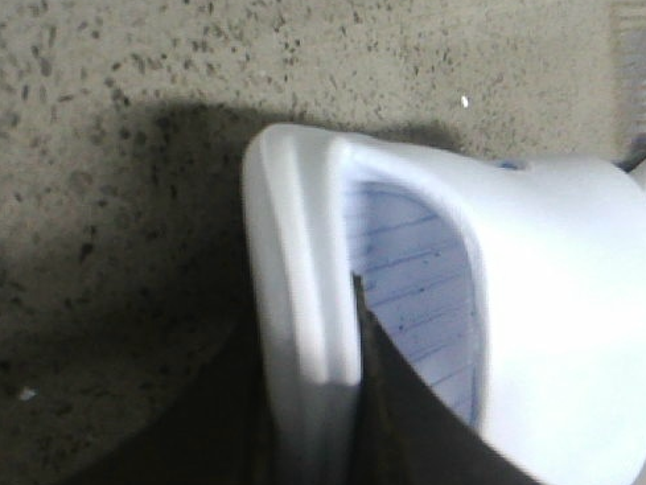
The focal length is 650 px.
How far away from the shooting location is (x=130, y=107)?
120 millimetres

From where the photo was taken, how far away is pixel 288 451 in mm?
97

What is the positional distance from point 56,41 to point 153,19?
21mm

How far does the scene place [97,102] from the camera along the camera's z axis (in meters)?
0.114

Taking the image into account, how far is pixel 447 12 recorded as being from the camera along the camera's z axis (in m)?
0.212

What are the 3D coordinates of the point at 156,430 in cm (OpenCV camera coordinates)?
(-1.9, 2.2, 7.7)

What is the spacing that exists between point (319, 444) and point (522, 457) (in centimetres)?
9.7

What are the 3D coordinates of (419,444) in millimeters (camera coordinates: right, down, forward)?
(11, 24, 77)

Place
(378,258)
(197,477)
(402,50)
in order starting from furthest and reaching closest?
(402,50)
(378,258)
(197,477)

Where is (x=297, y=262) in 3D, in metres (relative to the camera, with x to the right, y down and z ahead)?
(-0.004, 0.003, 0.104)

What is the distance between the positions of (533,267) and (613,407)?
0.174ft

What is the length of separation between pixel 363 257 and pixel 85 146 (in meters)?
0.077

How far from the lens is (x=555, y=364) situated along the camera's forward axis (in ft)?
0.551

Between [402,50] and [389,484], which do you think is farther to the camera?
[402,50]

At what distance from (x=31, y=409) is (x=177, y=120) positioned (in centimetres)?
5.8

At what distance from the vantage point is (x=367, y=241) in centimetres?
16.4

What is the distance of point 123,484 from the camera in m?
0.064

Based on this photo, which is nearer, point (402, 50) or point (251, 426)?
point (251, 426)

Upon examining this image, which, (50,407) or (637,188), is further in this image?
(637,188)

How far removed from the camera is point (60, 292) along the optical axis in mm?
110

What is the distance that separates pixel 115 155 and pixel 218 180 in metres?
0.025

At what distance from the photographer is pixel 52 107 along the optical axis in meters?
0.108

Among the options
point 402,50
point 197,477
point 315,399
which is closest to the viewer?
point 197,477
